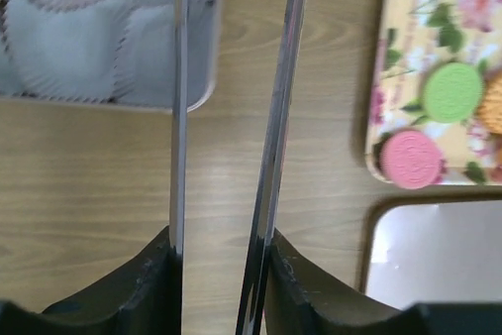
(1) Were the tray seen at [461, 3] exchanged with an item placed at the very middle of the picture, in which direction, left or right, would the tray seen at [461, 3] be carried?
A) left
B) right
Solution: A
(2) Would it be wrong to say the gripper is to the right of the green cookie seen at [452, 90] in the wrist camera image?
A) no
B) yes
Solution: B
